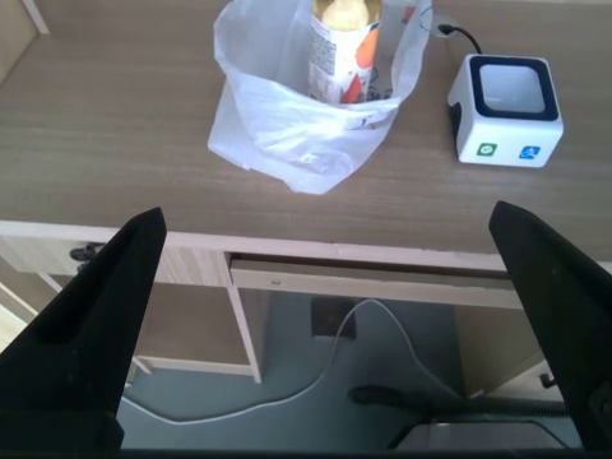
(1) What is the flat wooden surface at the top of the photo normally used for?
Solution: It is a desk top, normally used for working at and putting things on.
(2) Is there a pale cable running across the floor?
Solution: Yes, a pale cable curves across the floor under the desk.
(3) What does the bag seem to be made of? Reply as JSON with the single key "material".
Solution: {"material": "plastic"}
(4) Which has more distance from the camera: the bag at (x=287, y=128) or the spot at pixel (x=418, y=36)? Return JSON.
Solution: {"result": "spot at pixel (x=418, y=36)"}
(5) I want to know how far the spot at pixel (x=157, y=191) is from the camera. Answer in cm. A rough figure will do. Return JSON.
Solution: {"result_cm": 43}
